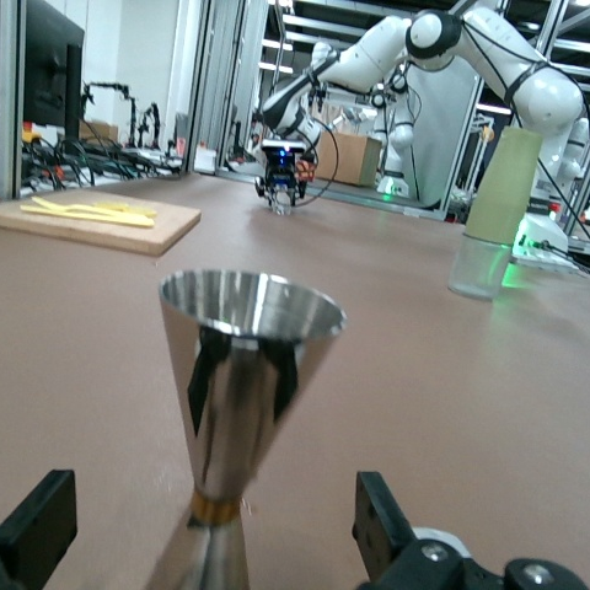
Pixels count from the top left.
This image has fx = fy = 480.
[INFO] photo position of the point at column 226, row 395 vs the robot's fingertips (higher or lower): Higher.
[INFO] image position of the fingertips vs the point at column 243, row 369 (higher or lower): Lower.
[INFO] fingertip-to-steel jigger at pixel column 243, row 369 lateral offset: Right by 10 millimetres.
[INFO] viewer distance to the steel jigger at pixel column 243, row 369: 103 millimetres.
